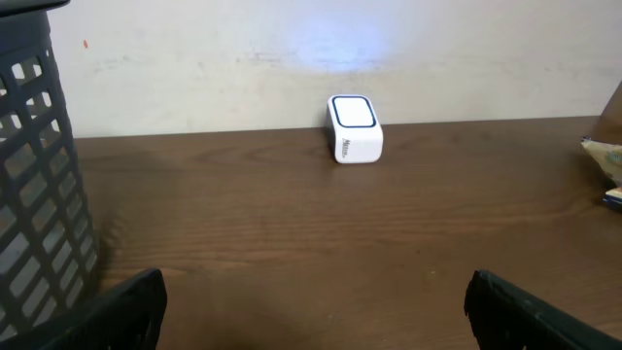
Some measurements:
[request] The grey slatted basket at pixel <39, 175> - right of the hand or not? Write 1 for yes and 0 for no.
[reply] 0
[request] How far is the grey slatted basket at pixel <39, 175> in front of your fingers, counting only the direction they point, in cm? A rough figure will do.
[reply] 13 cm
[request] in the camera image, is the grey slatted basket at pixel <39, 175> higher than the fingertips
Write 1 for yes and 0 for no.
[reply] 1
